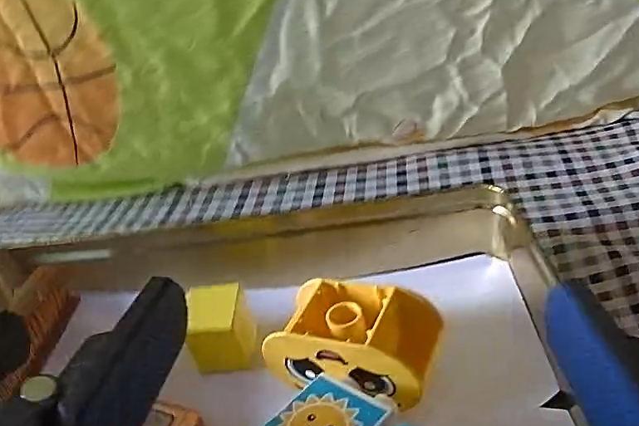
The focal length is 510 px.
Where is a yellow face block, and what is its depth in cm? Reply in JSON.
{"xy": [374, 338], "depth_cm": 15.9}
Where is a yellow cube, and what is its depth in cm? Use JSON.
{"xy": [222, 330], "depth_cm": 19.4}
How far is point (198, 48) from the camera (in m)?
0.306
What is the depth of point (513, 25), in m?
0.319
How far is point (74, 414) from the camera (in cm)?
6.3
